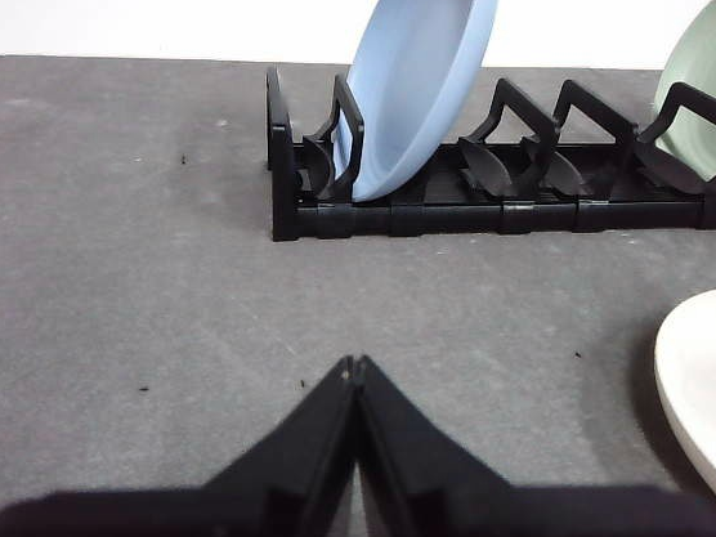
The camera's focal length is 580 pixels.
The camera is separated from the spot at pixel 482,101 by 25.0 in.
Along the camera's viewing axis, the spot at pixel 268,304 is 12.8 in out.
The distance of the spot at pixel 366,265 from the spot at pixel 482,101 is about 13.8 in.
